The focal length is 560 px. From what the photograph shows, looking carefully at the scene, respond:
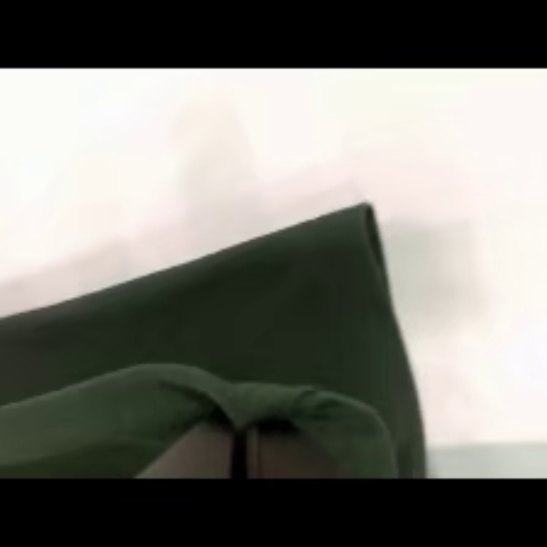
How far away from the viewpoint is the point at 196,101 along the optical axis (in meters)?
0.24

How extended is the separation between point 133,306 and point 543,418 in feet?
0.53

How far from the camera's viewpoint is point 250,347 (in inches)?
8.71

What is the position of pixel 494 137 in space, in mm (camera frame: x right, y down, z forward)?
(83, -54, 182)

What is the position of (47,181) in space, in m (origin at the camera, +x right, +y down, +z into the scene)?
(-0.097, -0.063, 0.287)

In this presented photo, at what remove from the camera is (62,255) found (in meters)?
0.29

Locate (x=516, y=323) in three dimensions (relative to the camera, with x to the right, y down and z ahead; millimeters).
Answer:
(91, 6, 184)

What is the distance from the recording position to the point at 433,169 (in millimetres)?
192

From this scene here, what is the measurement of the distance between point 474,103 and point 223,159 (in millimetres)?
97

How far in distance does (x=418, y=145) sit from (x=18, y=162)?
20.7cm

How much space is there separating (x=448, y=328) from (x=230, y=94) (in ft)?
0.41

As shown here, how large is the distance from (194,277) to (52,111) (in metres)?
0.12

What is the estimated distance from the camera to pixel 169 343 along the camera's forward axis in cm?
23.8

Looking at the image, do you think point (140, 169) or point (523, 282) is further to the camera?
point (140, 169)

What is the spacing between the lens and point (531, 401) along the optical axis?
184 millimetres

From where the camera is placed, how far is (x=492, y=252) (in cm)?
18.5

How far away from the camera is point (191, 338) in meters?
0.23

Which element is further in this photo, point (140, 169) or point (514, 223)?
point (140, 169)

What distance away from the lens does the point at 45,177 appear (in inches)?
11.33

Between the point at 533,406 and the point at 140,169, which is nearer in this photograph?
the point at 533,406

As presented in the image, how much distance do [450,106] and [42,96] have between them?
19.8cm
